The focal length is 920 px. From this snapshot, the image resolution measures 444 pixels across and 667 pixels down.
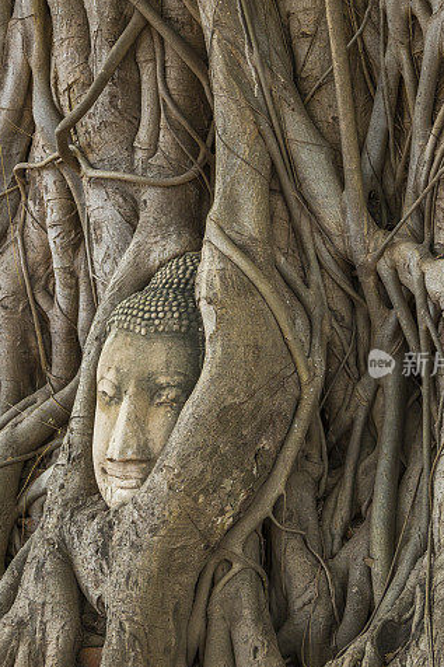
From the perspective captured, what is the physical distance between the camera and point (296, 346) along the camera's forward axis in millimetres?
3217

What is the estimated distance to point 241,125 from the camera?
337cm

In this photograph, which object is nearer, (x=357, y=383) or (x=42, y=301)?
(x=357, y=383)

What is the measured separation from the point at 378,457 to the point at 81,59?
2.14 meters

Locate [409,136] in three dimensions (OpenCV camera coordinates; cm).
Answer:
(69, -73, 342)

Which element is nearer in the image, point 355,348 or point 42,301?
point 355,348

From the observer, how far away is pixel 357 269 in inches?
133

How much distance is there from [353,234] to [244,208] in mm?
408

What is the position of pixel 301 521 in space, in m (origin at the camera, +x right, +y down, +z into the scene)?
(0.29, 0.69, 3.34)

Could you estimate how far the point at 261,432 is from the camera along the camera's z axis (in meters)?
3.17

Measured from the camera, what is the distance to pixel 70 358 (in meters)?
4.19

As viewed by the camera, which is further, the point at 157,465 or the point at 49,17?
the point at 49,17

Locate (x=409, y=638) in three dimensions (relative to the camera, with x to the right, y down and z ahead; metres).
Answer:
(0.57, 0.92, 2.75)

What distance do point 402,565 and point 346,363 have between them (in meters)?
0.79

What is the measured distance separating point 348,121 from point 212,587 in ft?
5.65

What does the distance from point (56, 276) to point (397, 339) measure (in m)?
1.62

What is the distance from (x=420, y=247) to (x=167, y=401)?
40.4 inches

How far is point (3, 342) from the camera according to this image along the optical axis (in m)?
4.34

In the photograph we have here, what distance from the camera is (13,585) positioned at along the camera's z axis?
3.53 meters

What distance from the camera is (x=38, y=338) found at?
414 cm

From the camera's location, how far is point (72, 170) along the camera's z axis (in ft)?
13.1
